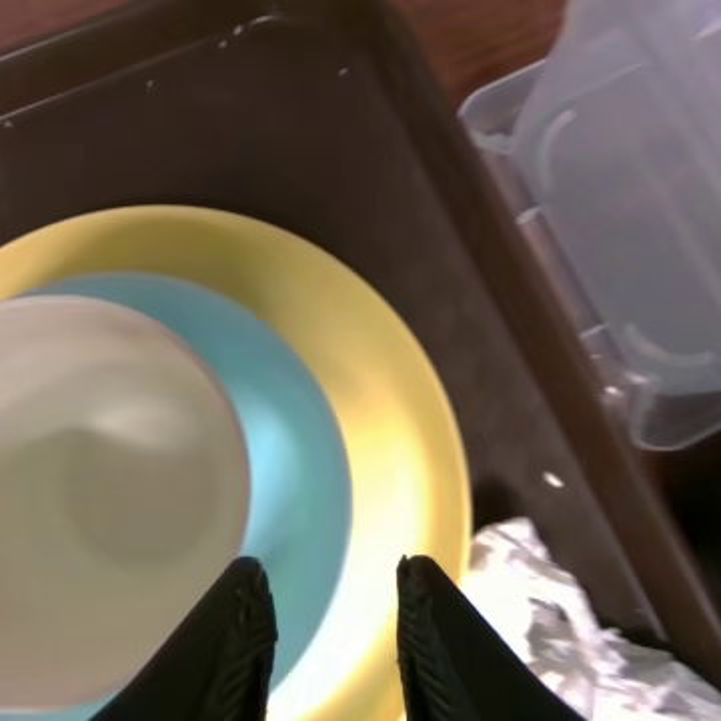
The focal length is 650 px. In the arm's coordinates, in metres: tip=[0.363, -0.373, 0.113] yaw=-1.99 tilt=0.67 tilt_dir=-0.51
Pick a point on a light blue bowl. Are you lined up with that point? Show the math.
Light blue bowl: at (301, 491)
Where the gripper would land, going straight down: (303, 555)
Gap right in the picture ≈ 0.000 m
Gap up in the picture ≈ 0.015 m
Picture right, in the arm's axes = (cos(yaw), sin(yaw)) = (cos(-1.99), sin(-1.99)) = (-0.407, -0.913)
Picture up, in the arm's axes = (-sin(yaw), cos(yaw)) = (0.913, -0.407)
Move = gap right × picture right + gap up × picture up = 0.000 × (-0.407, -0.913) + 0.015 × (0.913, -0.407) = (0.014, -0.006) m
New position = tip + move = (0.363, -0.373) + (0.014, -0.006) = (0.377, -0.379) m
Length of the move = √(0.014² + (-0.006)²) = 0.015 m
Lined up (within 0.02 m)? 0.015 < 0.02, so yes
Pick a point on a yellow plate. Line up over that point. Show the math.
Yellow plate: at (233, 253)
Where the gripper would land, going straight down: (303, 555)
Gap right in the picture ≈ -0.022 m
Gap up in the picture ≈ 0.089 m
Picture right, in the arm's axes = (cos(yaw), sin(yaw)) = (cos(-1.99), sin(-1.99)) = (-0.407, -0.913)
Picture up, in the arm's axes = (-sin(yaw), cos(yaw)) = (0.913, -0.407)
Move = gap right × picture right + gap up × picture up = -0.022 × (-0.407, -0.913) + 0.089 × (0.913, -0.407) = (0.090, -0.016) m
New position = tip + move = (0.363, -0.373) + (0.090, -0.016) = (0.453, -0.389) m
Length of the move = √(0.090² + (-0.016)²) = 0.091 m
Lined up to begin with (within 0.02 m)? 0.091 ≥ 0.02, so no
